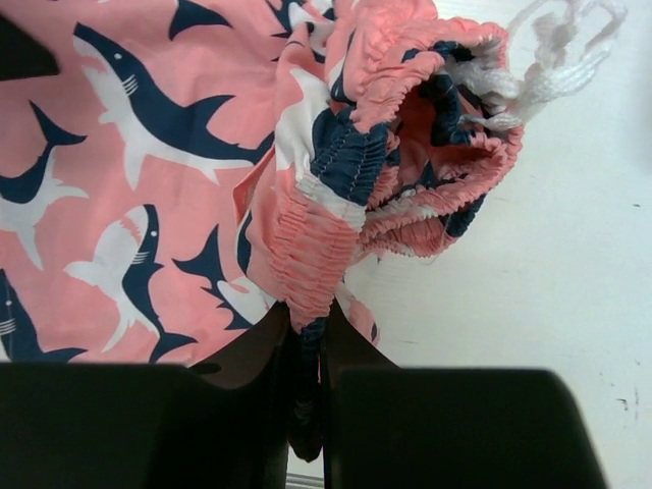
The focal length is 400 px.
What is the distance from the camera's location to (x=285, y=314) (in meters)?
0.11

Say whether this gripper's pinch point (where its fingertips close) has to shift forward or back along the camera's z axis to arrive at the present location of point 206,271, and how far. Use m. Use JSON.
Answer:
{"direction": "forward", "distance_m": 0.168}

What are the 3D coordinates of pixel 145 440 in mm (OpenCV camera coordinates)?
(-14, 14, 30)

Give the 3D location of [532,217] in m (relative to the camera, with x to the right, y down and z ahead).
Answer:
(0.159, -0.027, 0.317)

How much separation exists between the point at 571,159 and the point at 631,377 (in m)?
0.21

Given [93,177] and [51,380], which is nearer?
[51,380]

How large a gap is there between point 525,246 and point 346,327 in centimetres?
26.9

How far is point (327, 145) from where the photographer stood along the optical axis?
103mm

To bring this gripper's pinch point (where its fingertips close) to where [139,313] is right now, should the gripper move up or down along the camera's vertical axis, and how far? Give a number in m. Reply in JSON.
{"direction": "down", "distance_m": 0.036}

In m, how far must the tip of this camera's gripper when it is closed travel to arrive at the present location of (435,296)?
0.21

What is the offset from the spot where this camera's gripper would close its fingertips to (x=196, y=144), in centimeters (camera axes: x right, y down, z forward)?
(-9.9, -9.8, 15.3)

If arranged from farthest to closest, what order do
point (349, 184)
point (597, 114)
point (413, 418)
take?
point (597, 114) > point (349, 184) > point (413, 418)

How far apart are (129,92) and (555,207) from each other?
1.129ft

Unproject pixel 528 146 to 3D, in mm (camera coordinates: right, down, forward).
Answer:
(149, -80, 303)

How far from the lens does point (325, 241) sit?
4.06 inches

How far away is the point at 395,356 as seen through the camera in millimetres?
351

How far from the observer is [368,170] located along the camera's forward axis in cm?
10.0

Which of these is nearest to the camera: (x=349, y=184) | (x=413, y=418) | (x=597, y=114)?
(x=413, y=418)

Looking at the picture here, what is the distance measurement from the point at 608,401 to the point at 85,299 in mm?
471

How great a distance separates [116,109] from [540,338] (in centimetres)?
39.6

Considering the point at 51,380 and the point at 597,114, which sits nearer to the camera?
the point at 51,380

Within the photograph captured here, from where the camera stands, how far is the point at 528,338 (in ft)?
1.13

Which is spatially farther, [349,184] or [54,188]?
[54,188]

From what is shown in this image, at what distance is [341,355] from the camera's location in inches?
3.34

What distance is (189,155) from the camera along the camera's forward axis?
0.30 meters

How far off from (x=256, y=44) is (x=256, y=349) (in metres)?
0.27

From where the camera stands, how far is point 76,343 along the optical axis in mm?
336
